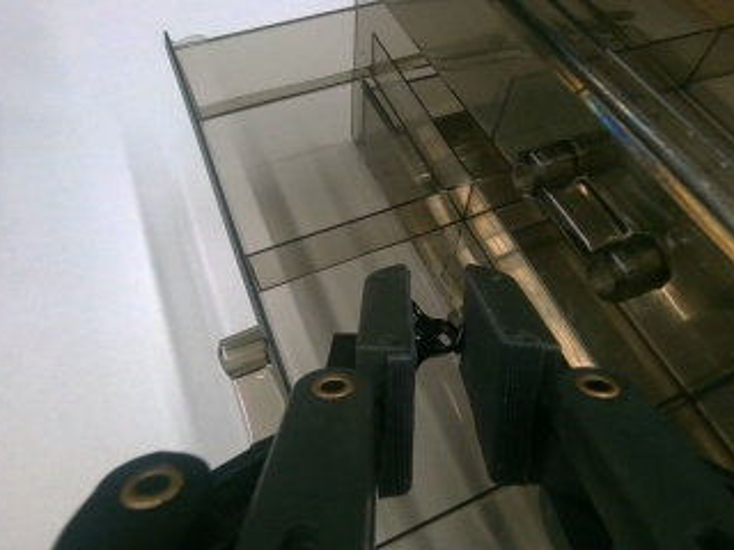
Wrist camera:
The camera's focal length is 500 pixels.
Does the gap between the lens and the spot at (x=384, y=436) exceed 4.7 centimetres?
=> Yes.
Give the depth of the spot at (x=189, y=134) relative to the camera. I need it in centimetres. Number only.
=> 21.9
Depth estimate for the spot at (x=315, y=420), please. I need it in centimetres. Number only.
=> 6.2
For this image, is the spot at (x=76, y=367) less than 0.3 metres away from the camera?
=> Yes.
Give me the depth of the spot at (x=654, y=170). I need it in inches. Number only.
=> 3.2
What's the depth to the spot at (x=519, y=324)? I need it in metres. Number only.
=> 0.076
